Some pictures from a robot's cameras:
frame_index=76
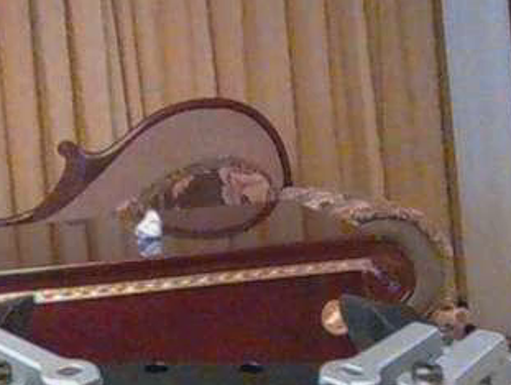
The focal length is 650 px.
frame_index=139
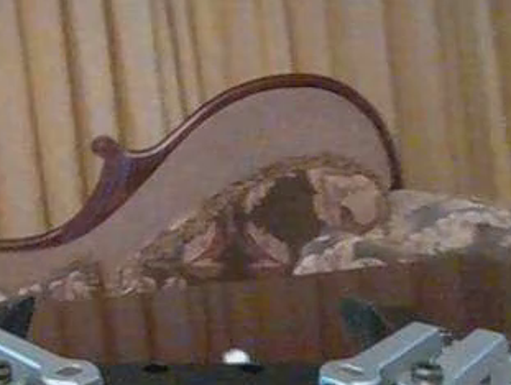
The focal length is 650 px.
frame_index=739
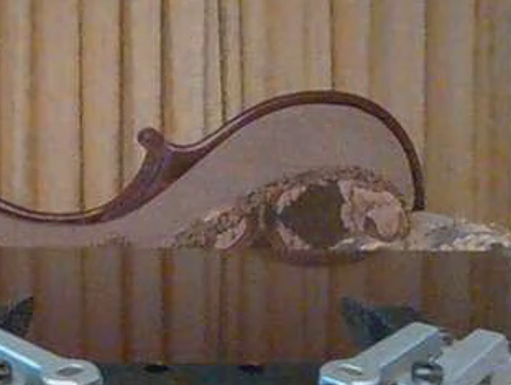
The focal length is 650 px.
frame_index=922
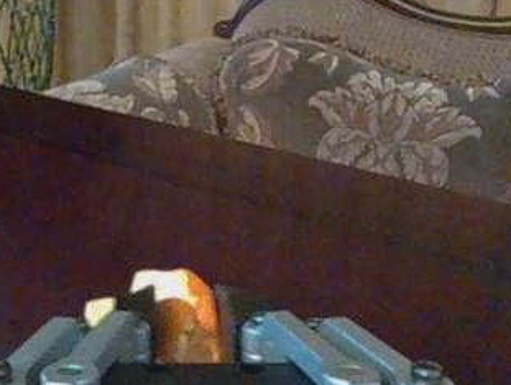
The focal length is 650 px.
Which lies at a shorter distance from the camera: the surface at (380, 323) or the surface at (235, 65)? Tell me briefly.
The surface at (380, 323) is in front.
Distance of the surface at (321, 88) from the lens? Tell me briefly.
Around 1.32 meters.
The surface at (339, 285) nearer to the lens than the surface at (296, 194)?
yes
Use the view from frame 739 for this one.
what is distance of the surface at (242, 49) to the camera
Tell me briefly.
Close to 2.44 meters.
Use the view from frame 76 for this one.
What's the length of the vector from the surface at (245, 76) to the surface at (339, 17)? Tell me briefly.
roughly 0.51 meters
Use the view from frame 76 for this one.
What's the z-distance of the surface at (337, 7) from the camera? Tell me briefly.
Around 2.99 meters.
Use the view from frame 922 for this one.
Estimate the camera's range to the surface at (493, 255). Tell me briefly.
Its depth is about 0.30 meters.
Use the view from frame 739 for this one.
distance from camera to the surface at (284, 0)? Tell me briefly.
The camera is 2.45 meters from the surface at (284, 0).
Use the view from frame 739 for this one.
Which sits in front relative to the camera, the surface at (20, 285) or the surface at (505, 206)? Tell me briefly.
The surface at (20, 285), it seems.
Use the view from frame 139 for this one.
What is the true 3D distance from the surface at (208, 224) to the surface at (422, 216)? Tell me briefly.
Looks like 0.48 meters.
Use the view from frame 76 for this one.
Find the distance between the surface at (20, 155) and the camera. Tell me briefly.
2.72 meters, roughly.
